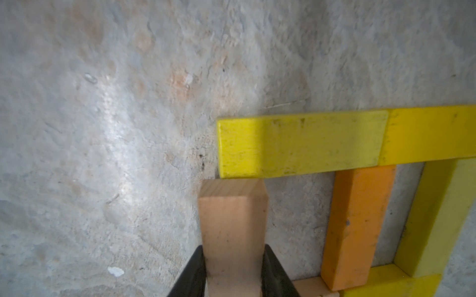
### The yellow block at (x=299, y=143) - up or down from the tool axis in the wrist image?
up

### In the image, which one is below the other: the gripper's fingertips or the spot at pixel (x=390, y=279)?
the spot at pixel (x=390, y=279)

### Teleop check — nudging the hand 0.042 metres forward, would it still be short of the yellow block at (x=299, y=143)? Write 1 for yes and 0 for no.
0

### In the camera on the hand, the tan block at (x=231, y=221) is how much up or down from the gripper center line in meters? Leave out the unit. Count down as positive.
-0.028

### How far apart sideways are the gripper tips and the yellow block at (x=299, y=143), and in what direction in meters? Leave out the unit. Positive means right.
0.034

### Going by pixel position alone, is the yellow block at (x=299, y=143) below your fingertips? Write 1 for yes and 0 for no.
0

